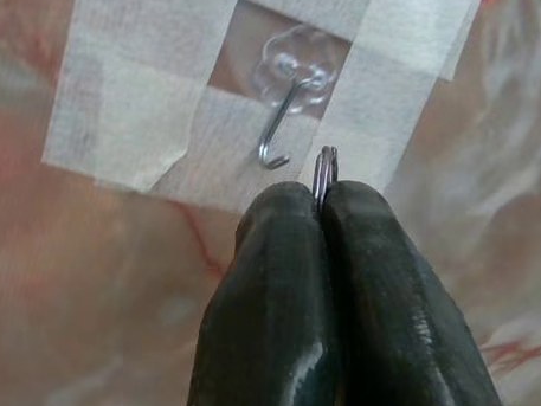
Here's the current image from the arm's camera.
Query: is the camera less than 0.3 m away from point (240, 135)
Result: Yes.
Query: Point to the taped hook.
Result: (278, 117)
